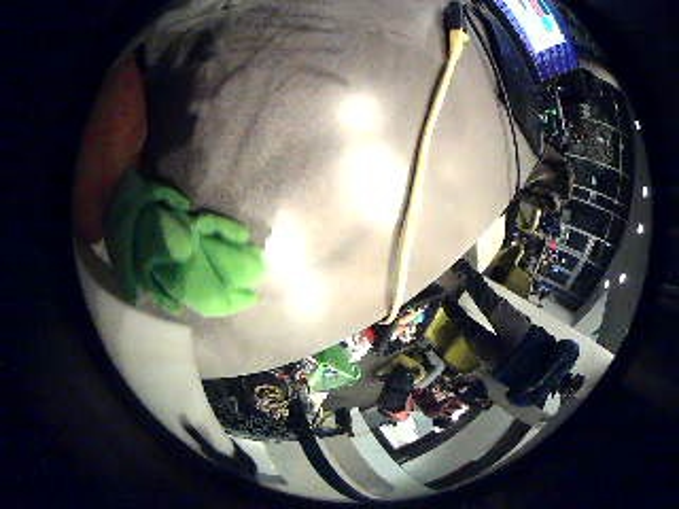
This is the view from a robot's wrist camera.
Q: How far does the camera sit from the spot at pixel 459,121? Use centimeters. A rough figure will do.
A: 11
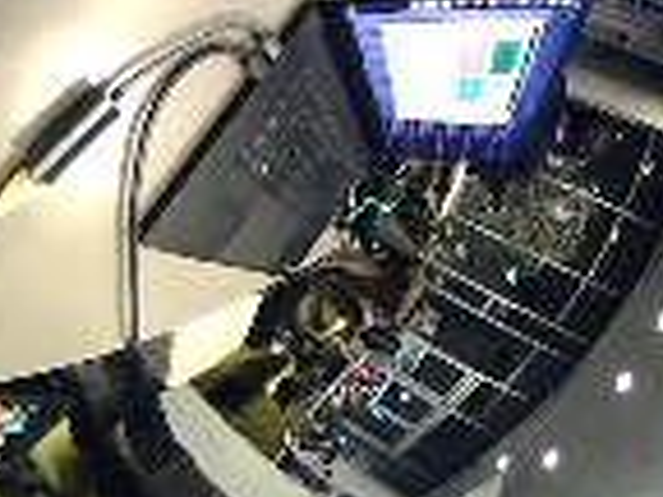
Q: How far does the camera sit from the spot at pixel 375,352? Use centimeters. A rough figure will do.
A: 517
